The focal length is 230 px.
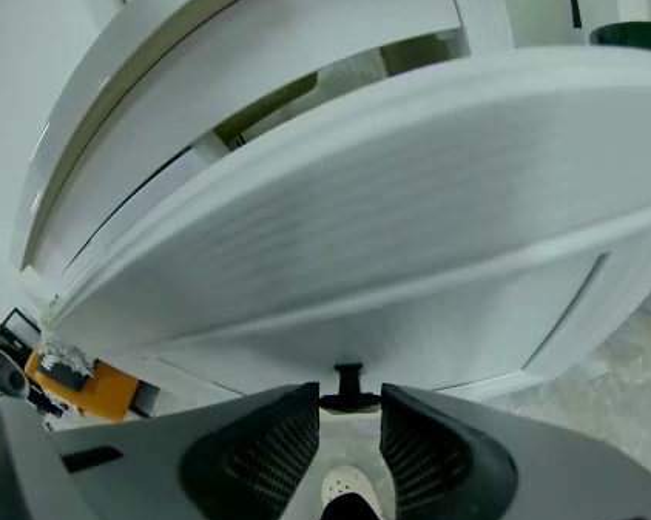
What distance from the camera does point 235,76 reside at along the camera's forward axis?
181mm

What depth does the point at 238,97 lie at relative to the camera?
194 mm

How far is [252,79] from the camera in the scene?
7.19 inches

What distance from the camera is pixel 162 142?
223 millimetres

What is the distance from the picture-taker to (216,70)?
17.6cm

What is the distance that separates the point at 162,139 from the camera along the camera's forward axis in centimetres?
22.0

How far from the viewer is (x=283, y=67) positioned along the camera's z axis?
17.5 cm

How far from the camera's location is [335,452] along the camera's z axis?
0.493m

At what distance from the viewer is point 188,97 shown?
19.3 cm
